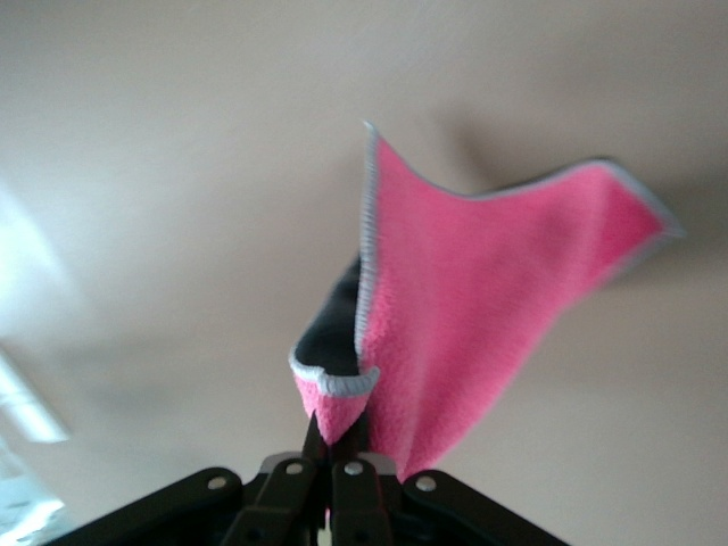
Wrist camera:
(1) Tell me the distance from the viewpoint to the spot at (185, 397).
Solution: 23.6in.
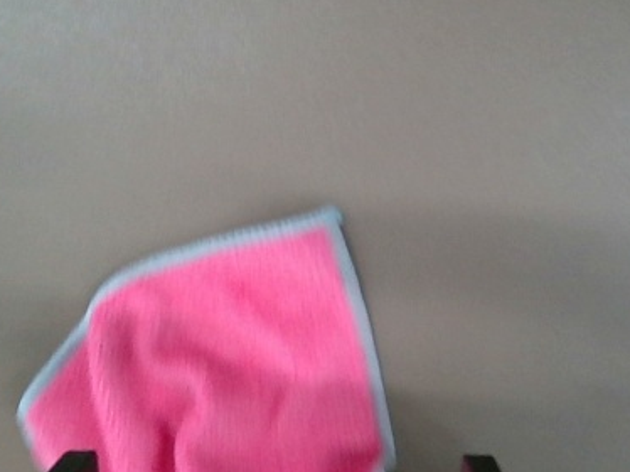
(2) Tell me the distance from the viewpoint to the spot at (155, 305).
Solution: 10.2in.
